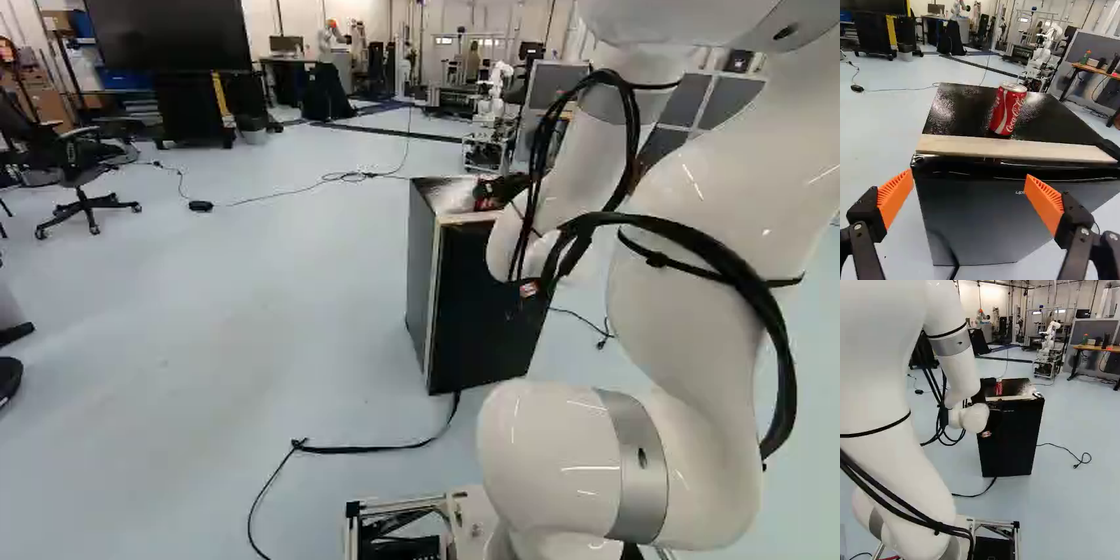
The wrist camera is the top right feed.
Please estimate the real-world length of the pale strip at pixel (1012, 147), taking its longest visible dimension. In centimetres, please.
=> 43.0 centimetres.
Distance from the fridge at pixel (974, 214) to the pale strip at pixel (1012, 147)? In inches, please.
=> 7.8 inches.
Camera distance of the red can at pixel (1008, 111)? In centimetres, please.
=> 28.9 centimetres.
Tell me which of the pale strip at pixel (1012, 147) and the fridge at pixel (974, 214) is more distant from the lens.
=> The fridge.
